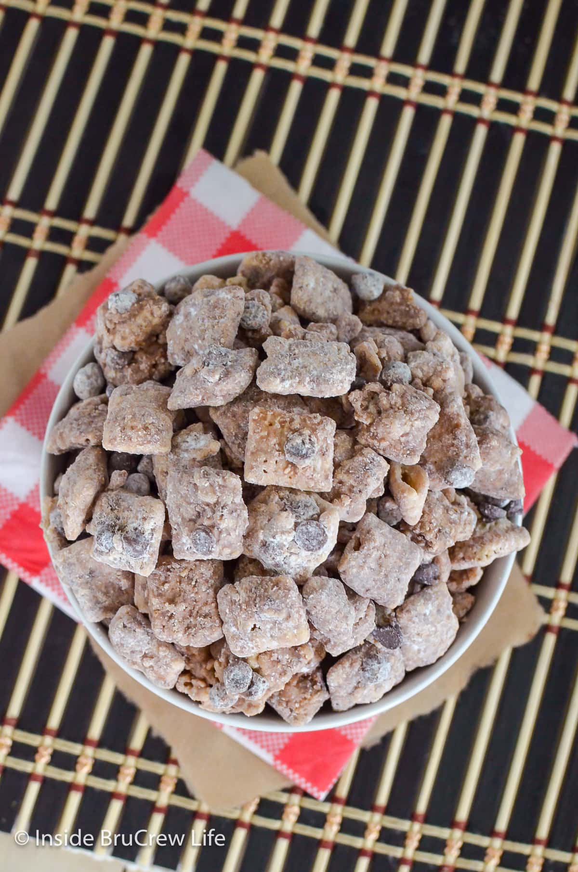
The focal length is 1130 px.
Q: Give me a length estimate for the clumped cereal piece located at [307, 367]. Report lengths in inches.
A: approx. 1.0 in
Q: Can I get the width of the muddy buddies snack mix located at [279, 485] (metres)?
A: approx. 0.130 m
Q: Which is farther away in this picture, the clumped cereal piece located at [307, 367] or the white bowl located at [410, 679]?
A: the white bowl
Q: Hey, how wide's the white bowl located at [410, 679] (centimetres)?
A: approx. 14.0 cm
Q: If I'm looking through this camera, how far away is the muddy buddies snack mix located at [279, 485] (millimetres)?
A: approx. 296 mm
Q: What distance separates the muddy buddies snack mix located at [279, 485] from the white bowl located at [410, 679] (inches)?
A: approx. 3.3 in
